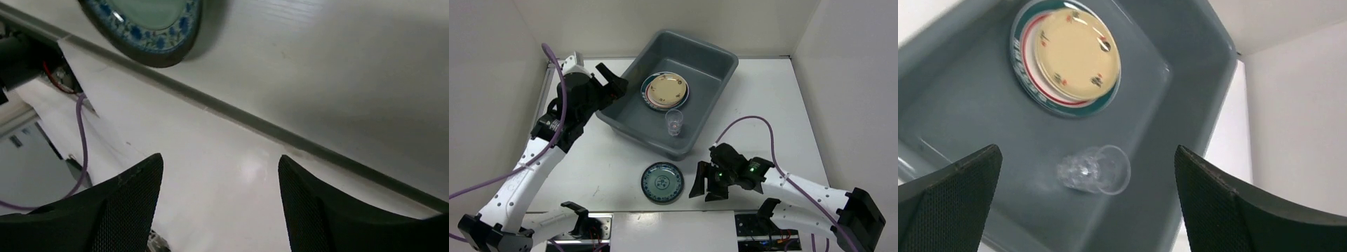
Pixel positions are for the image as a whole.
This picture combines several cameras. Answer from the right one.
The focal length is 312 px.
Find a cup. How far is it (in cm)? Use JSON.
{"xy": [1093, 169], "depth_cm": 42.8}
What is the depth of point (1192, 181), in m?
0.12
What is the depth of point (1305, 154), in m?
0.75
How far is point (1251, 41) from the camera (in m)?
0.86
